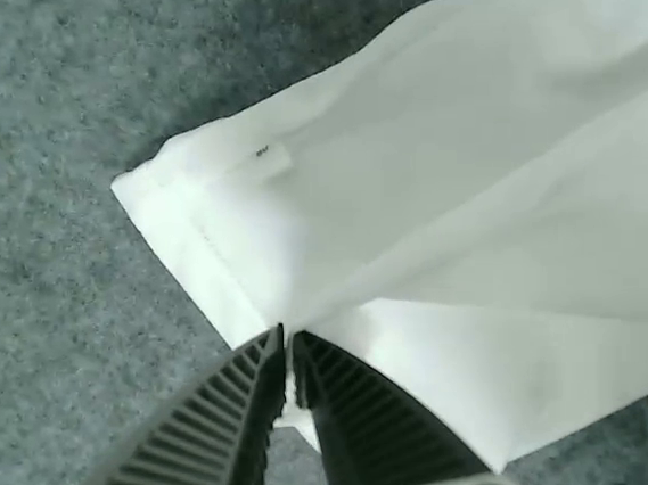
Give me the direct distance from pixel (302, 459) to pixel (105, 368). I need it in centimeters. 8.6 cm or so.
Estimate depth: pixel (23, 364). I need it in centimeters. Pixel (23, 364) sits about 20.9 cm away.
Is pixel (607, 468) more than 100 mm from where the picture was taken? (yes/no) yes
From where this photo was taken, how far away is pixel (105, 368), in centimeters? About 20.4 cm from the camera.
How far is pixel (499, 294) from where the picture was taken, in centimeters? Depth: 17.0 cm.
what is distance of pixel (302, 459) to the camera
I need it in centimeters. 20.2 cm, roughly.
